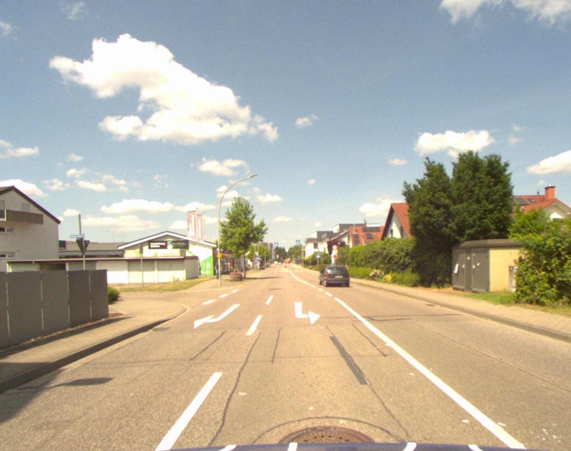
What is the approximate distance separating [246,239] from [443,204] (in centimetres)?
2271

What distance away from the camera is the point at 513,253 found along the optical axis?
13320 millimetres

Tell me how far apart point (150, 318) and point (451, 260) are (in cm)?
1348

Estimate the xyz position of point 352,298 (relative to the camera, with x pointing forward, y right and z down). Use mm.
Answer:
(15952, 3188, 3406)

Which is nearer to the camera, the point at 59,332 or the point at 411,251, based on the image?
the point at 59,332

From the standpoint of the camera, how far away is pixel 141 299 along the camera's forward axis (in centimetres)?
1853

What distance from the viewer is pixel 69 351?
6.87m

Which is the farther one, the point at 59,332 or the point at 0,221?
the point at 0,221

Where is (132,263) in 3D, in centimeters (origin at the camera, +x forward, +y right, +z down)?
(3385, -1458, 379)

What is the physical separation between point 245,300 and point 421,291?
8.60m

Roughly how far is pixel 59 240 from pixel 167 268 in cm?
1996

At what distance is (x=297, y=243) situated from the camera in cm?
6575

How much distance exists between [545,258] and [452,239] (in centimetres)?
583

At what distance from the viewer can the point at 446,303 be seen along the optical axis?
12.4 m

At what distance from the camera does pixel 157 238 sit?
4844 cm

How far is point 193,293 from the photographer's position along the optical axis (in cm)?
2117

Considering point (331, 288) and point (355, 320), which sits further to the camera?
point (331, 288)

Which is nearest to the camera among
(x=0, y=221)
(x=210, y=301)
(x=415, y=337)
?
(x=415, y=337)

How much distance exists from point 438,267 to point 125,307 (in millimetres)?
14863

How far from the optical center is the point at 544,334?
6.92m

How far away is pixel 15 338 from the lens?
677 cm

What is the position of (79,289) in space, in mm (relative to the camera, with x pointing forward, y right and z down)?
(8936, -5200, 1666)

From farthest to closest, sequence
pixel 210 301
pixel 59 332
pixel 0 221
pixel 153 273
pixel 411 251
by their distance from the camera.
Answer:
pixel 0 221 → pixel 153 273 → pixel 411 251 → pixel 210 301 → pixel 59 332
